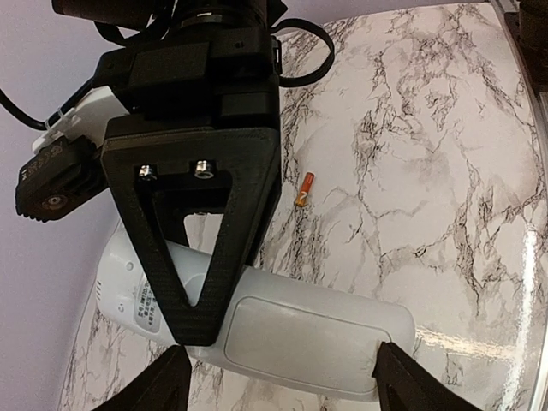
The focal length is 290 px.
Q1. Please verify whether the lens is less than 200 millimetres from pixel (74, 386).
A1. no

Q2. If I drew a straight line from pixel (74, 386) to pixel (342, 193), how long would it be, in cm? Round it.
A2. Roughly 62 centimetres.

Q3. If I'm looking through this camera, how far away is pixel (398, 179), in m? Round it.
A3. The depth is 0.29 metres.

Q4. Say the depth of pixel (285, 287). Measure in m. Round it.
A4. That's 0.10 metres.

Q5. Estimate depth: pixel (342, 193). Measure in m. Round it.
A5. 0.32 metres, roughly.

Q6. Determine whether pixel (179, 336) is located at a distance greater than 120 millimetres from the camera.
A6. no

